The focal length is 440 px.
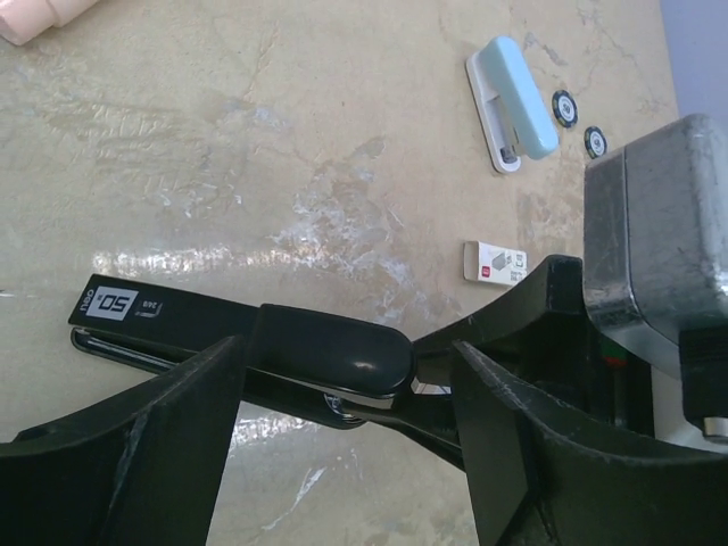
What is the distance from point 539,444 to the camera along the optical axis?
7.5 centimetres

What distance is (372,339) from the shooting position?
0.164 meters

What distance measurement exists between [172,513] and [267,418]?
0.168m

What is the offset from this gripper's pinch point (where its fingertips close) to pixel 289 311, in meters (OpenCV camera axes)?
(-0.023, -0.011, 0.021)

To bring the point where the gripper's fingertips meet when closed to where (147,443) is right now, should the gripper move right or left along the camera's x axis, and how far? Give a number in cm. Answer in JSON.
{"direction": "left", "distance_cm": 3.3}

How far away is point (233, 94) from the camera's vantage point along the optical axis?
0.265 meters

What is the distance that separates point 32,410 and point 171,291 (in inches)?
3.58

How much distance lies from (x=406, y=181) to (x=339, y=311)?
113 millimetres

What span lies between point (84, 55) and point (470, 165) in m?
0.274

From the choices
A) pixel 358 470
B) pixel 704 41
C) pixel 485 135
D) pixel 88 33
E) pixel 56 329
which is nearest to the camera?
pixel 56 329

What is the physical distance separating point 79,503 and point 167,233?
0.196 meters

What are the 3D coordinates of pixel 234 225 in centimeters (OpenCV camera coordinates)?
(-7.9, -3.0, 25.8)

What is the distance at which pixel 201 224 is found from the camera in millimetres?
247

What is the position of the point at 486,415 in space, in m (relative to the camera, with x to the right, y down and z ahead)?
(0.027, 0.033, 0.105)

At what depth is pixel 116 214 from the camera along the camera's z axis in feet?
0.737

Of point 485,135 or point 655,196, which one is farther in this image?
point 485,135

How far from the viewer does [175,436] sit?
0.305 feet

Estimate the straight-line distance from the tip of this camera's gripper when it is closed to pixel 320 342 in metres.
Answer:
0.019

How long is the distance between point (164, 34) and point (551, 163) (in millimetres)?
350

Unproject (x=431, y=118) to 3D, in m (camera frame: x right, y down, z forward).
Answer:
(0.048, -0.126, 0.353)

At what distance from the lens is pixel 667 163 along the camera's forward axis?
8.0 cm

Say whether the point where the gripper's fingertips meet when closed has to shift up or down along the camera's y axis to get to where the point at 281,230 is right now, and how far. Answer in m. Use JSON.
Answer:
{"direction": "up", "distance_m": 0.053}

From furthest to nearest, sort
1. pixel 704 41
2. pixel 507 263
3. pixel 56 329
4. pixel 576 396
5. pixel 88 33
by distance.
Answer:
1. pixel 704 41
2. pixel 507 263
3. pixel 88 33
4. pixel 56 329
5. pixel 576 396

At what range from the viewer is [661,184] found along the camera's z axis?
80 mm

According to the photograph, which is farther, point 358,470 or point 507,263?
point 507,263

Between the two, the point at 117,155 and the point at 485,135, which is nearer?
the point at 117,155

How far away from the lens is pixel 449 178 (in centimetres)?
35.7
